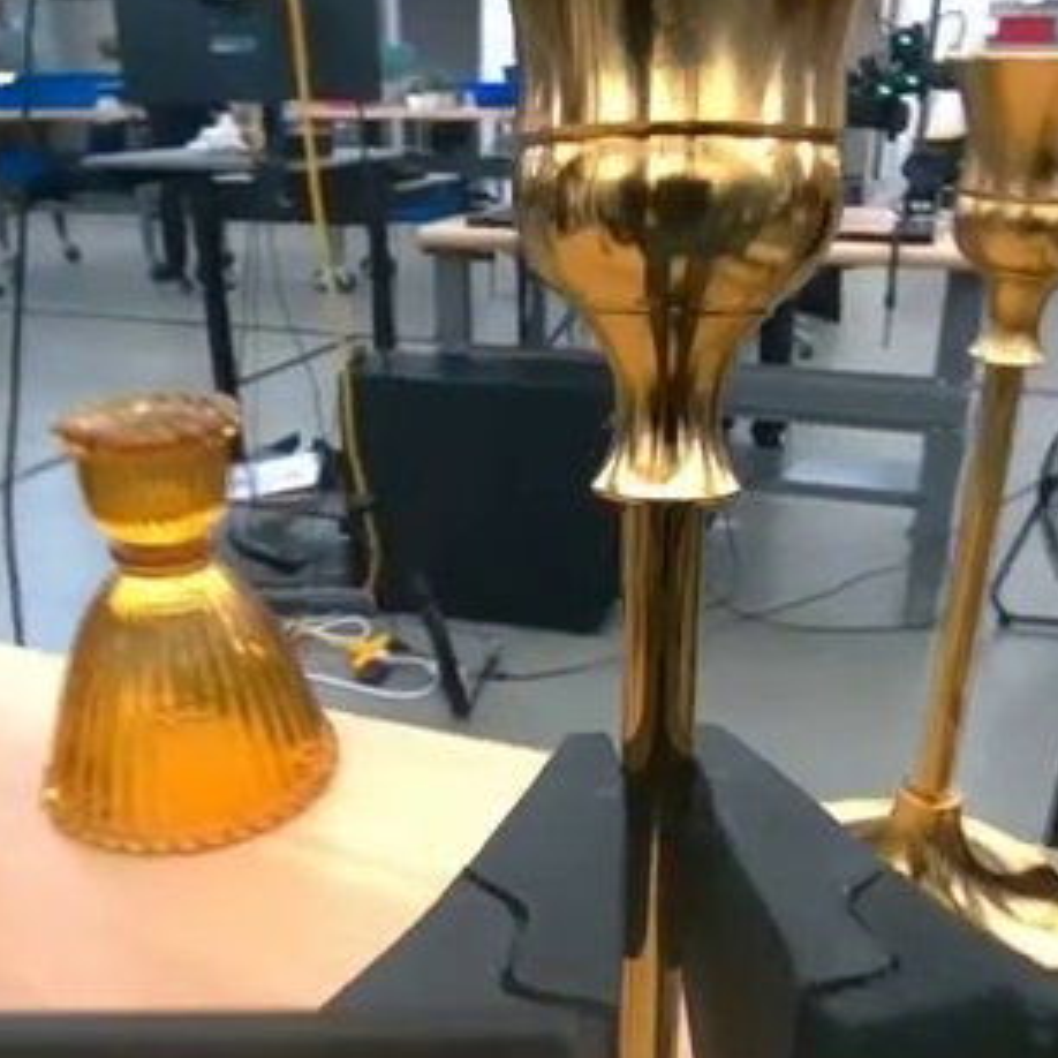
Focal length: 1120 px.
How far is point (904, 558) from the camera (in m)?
2.903
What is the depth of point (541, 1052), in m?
0.034
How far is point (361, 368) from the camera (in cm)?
238.7
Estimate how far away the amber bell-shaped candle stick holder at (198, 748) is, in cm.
25.0
